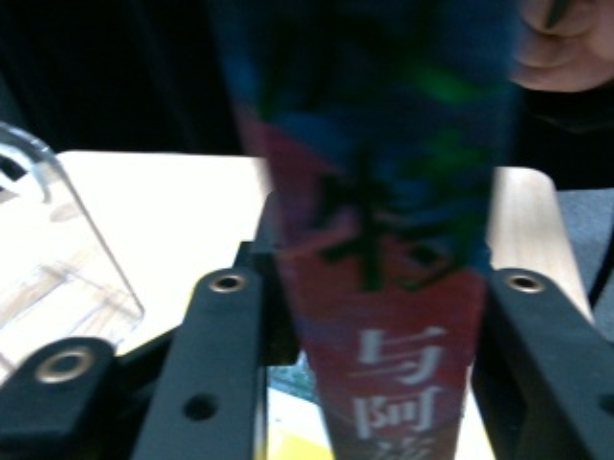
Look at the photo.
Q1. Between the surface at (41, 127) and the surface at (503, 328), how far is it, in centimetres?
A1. 152.7cm

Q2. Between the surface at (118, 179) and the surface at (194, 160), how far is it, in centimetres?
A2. 9.0cm

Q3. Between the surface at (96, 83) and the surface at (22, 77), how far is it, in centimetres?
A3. 20.1cm

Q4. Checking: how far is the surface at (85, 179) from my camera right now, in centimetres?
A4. 49.9cm

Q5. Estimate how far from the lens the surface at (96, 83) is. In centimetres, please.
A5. 134.2cm

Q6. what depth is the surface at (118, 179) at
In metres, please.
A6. 0.490m

